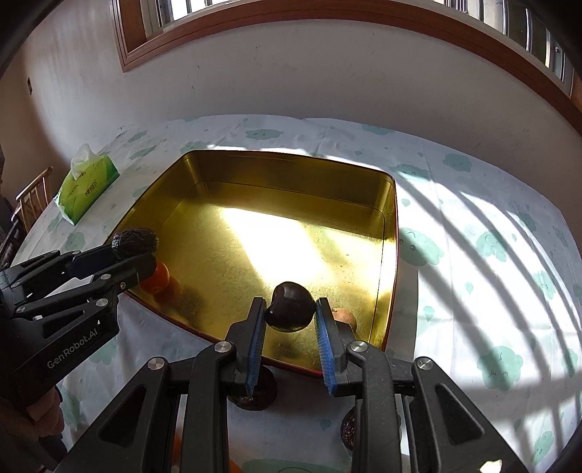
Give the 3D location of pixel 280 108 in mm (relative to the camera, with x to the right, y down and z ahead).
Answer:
(-22, -351, 491)

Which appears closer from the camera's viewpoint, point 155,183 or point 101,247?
point 101,247

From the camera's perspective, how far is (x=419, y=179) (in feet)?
0.841

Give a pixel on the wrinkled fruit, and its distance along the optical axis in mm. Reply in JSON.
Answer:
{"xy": [135, 241], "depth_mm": 131}

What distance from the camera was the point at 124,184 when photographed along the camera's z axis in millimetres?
302

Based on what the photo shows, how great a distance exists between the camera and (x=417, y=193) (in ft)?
0.790

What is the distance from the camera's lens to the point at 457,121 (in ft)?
1.123

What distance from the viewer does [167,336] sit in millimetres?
154

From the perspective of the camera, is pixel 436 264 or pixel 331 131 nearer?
pixel 436 264

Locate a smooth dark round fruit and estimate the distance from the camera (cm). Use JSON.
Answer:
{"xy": [289, 307], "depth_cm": 10.9}

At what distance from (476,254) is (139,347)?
1.129 feet

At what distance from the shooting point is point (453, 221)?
0.691ft

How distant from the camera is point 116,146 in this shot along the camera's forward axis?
44.5cm

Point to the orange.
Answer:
(157, 278)

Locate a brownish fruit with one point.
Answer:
(344, 316)

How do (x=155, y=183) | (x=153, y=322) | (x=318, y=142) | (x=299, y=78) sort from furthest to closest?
(x=299, y=78) > (x=318, y=142) > (x=155, y=183) > (x=153, y=322)

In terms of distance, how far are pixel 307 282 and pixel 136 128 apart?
0.694 m

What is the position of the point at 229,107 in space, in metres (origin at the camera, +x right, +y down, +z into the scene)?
(-0.168, -0.392, 0.526)

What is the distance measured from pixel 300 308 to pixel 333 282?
0.074 metres

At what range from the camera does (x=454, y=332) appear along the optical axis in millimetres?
139

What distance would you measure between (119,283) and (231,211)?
0.486 feet
